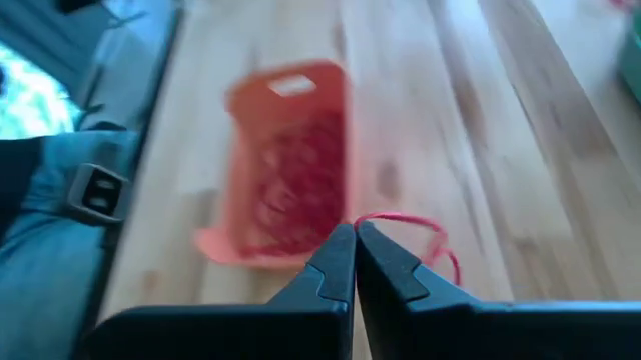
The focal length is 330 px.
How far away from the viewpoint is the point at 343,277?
0.067 meters

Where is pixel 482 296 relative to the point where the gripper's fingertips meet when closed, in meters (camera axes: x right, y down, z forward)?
(0.085, 0.053, 0.091)

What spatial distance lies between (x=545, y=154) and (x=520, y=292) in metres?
0.099

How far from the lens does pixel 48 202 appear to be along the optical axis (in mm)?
460

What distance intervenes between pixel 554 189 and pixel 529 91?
0.085 meters

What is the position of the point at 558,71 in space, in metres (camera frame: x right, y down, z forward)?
(0.182, -0.086, 0.254)

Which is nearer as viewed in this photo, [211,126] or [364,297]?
[364,297]

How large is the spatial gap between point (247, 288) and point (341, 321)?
0.749 feet

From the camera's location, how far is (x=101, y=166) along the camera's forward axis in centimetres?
30.5

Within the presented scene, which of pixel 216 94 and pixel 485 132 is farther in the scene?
pixel 216 94

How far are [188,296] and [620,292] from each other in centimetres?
28.5

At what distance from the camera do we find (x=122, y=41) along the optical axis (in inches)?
85.74

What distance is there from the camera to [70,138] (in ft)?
1.744

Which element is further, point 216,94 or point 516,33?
point 216,94

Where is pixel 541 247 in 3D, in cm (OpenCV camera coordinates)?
(13.4, 4.2, 20.2)

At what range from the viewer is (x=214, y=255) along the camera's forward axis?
0.199 metres

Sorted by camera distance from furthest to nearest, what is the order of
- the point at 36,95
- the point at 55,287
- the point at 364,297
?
the point at 36,95 > the point at 55,287 > the point at 364,297

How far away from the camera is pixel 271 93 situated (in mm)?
275

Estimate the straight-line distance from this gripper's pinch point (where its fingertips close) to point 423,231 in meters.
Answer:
0.133

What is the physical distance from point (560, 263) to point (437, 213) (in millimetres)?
77

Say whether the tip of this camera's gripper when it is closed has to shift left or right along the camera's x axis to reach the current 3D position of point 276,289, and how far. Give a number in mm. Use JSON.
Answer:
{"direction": "left", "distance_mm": 47}

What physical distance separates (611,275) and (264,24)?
0.399 metres

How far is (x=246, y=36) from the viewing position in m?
0.392

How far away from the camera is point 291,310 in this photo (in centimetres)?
3.5

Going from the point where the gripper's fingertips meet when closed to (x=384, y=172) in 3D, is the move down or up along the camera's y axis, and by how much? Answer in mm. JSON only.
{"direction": "up", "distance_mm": 25}

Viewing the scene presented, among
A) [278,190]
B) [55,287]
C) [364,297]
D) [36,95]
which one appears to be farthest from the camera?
[36,95]

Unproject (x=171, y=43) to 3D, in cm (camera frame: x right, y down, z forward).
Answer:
(-20.8, -18.4, 43.4)
